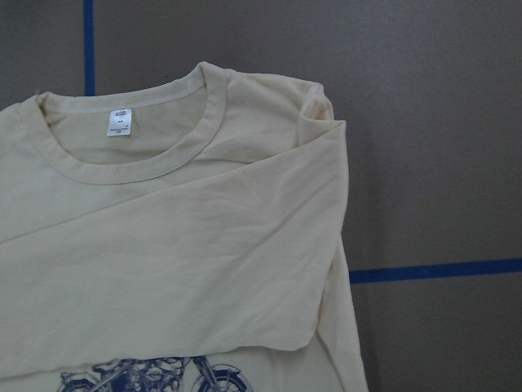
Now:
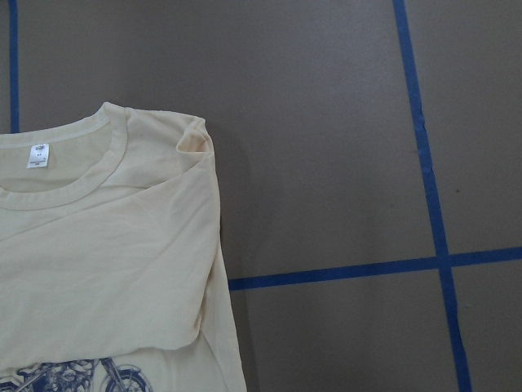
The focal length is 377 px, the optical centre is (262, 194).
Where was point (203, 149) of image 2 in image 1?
[324, 119]
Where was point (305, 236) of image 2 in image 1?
[440, 225]
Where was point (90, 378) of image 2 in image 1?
[179, 378]
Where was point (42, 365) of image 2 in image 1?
[123, 361]
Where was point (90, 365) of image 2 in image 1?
[180, 363]
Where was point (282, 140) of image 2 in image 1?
[412, 113]
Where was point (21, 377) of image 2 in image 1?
[98, 374]
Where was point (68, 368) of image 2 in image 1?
[153, 366]
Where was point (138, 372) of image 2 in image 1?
[237, 374]
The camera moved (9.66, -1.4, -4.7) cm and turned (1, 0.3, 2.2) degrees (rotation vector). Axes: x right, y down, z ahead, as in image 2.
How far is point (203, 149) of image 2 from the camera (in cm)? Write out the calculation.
Same point in image 1: (324, 119)
Lens distortion: small
Corrected for the turn = (324, 119) rotated by (-1, -0.3, -2.2) degrees = (319, 124)
Disparity in x = 319 - 203 = 116 px
Pixels from centre = 319 - 262 = 57 px
Depth = (focal length * move right - pixels from centre * move ahead) / disparity = (377 * 9.66 - 57 * (-4.7)) / 116 = (3641.82 - (-267.9)) / 116 = 3909.72 / 116 = 33.7 cm
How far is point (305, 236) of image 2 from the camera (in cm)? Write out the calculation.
Same point in image 1: (440, 225)
Lens distortion: small
Corrected for the turn = (440, 225) rotated by (-1, -0.3, -2.2) degrees = (439, 225)
Disparity in x = 439 - 305 = 134 px
Pixels from centre = 439 - 262 = 177 px
Depth = (focal length * move right - pixels from centre * move ahead) / disparity = (377 * 9.66 - 177 * (-4.7)) / 134 = (3641.82 - (-831.9)) / 134 = 4473.72 / 134 = 33.4 cm
